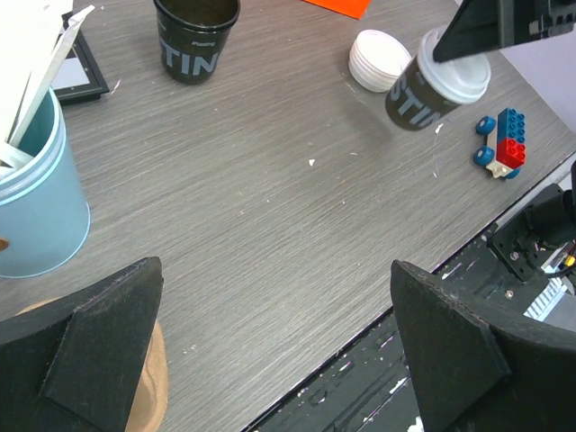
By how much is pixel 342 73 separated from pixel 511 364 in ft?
1.808

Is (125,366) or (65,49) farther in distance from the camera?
(65,49)

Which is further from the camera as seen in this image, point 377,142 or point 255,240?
point 377,142

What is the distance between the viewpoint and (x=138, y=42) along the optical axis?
0.472m

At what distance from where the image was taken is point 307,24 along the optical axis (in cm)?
58.9

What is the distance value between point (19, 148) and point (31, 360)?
0.911 ft

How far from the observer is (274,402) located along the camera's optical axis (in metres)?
0.355

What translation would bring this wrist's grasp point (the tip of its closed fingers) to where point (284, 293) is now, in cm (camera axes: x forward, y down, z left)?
(25.2, 6.2, -0.2)

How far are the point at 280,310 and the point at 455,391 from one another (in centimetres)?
30.6

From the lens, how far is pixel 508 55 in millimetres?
746

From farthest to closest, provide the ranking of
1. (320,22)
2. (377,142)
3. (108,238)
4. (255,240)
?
(320,22)
(377,142)
(255,240)
(108,238)

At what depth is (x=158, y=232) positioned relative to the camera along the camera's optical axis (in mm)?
384

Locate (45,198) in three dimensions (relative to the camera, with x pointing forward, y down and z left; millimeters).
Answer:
(250, -11, 159)

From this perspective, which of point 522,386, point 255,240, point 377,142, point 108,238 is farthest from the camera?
point 377,142

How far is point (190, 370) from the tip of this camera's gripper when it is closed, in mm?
241

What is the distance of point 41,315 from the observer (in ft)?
0.285

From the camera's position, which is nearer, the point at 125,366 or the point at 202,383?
the point at 125,366

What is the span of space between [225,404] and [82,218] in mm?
206

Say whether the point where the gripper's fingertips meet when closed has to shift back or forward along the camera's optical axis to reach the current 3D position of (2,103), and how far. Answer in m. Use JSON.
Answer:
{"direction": "forward", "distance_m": 0.098}

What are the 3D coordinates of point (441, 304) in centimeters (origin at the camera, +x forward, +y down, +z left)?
(10.2, 2.3, -4.0)

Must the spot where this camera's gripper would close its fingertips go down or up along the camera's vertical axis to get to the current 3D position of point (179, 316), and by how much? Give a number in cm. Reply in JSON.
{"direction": "down", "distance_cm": 7.4}

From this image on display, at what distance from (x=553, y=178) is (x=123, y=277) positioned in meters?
0.705

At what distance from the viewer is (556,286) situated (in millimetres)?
529

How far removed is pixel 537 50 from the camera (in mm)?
716

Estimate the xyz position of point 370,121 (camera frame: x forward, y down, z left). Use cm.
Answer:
(54.6, -13.1, -11.5)

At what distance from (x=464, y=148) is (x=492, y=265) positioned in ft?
0.599

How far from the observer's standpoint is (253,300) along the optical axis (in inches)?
15.25
